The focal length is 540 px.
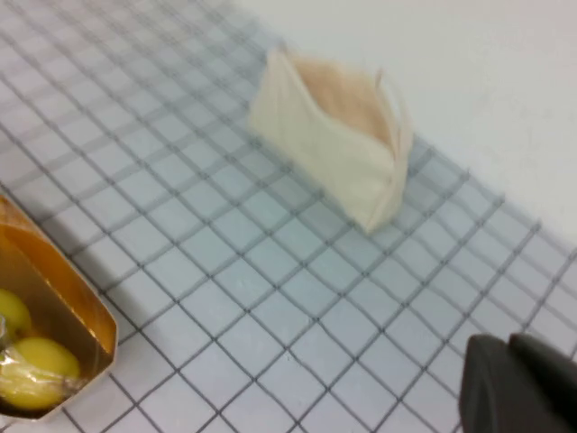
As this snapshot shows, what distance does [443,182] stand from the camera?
0.674 meters

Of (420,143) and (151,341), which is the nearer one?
(151,341)

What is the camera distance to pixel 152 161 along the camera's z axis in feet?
1.895

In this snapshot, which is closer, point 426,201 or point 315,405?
point 315,405

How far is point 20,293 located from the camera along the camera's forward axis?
453 millimetres

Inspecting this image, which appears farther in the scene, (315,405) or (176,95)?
(176,95)

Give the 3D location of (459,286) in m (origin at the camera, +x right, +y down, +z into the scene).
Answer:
(0.191, 0.068, 0.584)

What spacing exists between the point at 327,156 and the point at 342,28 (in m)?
0.216

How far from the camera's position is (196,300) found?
0.492 meters

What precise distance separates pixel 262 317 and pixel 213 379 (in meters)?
0.075

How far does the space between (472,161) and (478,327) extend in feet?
0.689

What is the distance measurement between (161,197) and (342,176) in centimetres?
18.5

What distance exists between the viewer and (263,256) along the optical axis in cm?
54.1

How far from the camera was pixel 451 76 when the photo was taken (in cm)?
61.9

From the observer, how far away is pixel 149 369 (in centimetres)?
44.7

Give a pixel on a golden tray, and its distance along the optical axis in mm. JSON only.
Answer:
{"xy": [95, 321], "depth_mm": 442}

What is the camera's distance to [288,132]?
1.968ft

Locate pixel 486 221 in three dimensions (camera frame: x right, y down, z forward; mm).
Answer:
(246, -1, 652)
